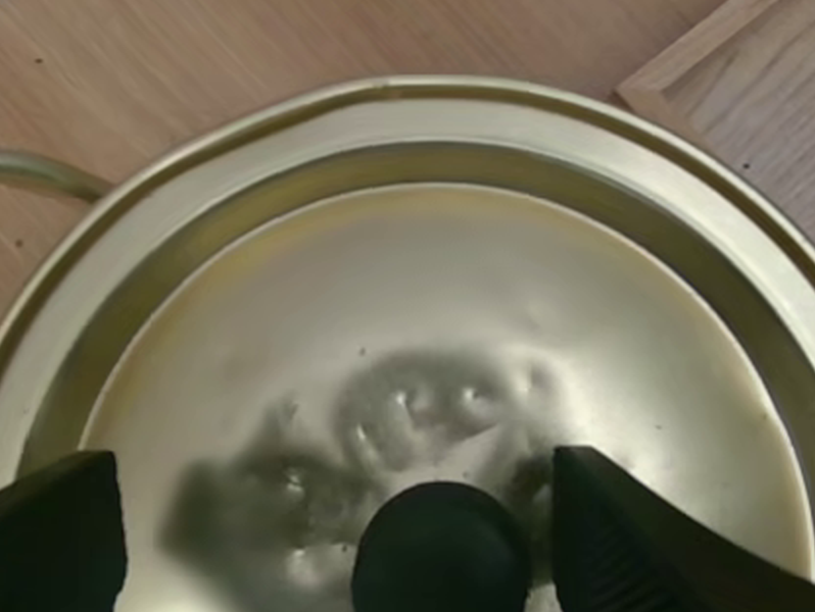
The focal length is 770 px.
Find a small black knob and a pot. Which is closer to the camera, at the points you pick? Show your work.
Small black knob: pixel (439, 579), depth ≈ 10.1 cm
Pot: pixel (384, 285), depth ≈ 13.8 cm
Compare the depths: 10.1 < 13.8
Closer to the camera: small black knob
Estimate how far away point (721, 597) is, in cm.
6.8
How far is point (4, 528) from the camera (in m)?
0.087
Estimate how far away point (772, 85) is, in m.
0.210
